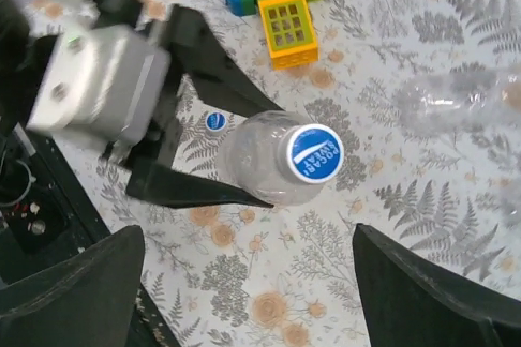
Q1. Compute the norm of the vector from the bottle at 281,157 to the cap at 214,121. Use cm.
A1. Just about 36.3 centimeters.

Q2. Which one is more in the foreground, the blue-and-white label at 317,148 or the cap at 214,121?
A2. The blue-and-white label is closest.

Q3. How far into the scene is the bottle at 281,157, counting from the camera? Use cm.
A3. Its depth is about 20.7 centimeters.

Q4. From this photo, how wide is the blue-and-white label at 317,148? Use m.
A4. 0.025 meters, roughly.

